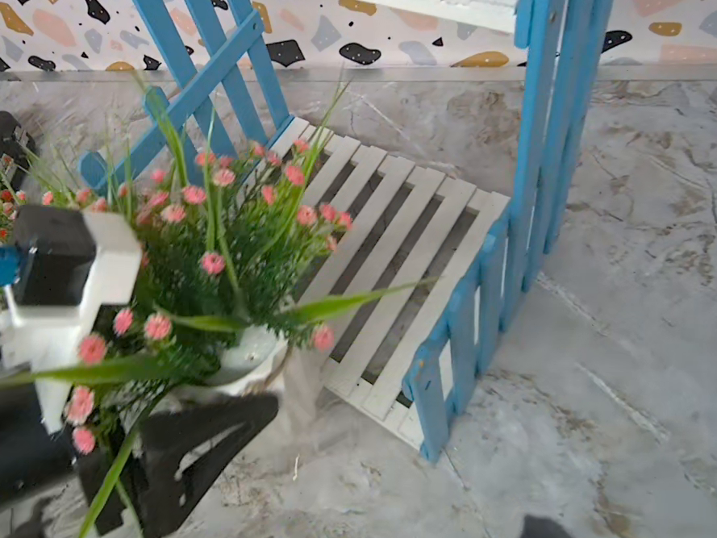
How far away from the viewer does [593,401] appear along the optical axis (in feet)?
1.37

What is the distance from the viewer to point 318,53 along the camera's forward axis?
0.65 metres

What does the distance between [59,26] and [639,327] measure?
0.75 m

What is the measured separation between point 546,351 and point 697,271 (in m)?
0.13

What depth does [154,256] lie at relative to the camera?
24.2 cm

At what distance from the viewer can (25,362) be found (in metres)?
0.22

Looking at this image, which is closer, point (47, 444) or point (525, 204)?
point (47, 444)

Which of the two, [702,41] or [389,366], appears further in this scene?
[702,41]

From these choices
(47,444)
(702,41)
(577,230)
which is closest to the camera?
(47,444)

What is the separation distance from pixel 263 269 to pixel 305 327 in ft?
0.15

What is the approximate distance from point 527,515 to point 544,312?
0.463 ft

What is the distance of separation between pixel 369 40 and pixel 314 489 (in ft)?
1.47

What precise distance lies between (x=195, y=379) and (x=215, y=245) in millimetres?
65

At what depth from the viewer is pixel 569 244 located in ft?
1.56

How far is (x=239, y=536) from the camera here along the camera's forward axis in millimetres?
405

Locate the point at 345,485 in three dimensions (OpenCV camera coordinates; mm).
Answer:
(-13, 148, 412)

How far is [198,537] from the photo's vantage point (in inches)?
16.10

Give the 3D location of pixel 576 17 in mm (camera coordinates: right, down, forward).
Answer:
(95, -106, 254)

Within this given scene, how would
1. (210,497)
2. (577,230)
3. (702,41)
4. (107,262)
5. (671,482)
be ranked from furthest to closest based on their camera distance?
1. (702,41)
2. (577,230)
3. (210,497)
4. (671,482)
5. (107,262)

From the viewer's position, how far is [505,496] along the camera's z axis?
0.40 metres

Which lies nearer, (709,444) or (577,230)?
(709,444)

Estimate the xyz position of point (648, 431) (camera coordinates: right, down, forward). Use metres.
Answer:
(0.192, 0.101, 0.403)

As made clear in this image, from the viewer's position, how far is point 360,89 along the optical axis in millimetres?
609
